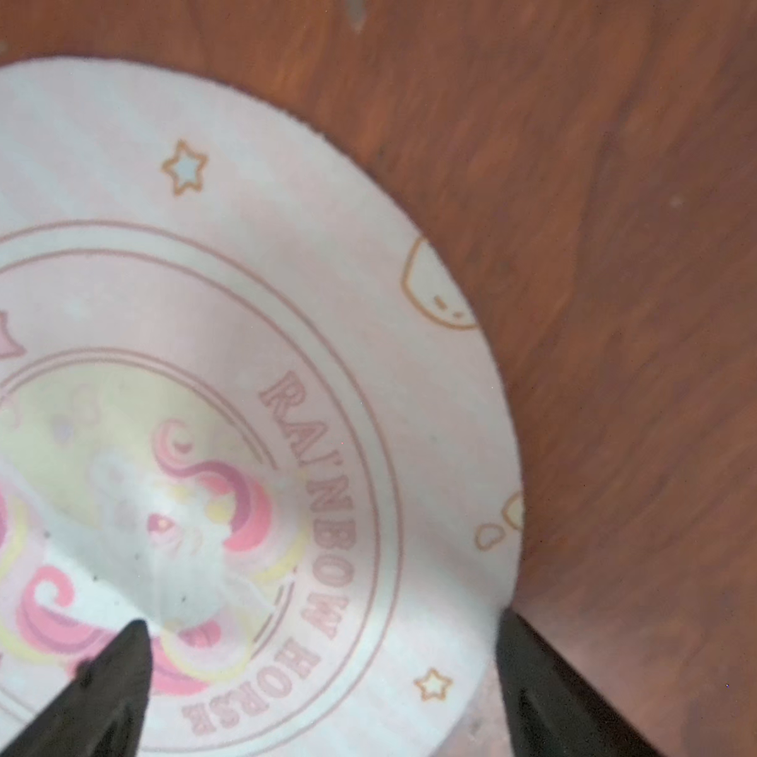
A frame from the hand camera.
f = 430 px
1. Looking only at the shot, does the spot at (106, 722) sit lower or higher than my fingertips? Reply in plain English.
In the shot, the spot at (106, 722) appears lower than the fingertips.
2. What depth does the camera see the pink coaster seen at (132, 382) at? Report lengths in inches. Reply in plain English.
Around 3.5 inches.
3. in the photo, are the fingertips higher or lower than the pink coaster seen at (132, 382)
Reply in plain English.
In the photo, the fingertips appear lower than the pink coaster seen at (132, 382).
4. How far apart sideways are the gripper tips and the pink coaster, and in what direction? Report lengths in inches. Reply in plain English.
It comes to 1.6 inches to the left.
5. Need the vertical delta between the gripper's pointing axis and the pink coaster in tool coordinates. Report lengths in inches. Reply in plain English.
1.9 inches up in the tool frame.
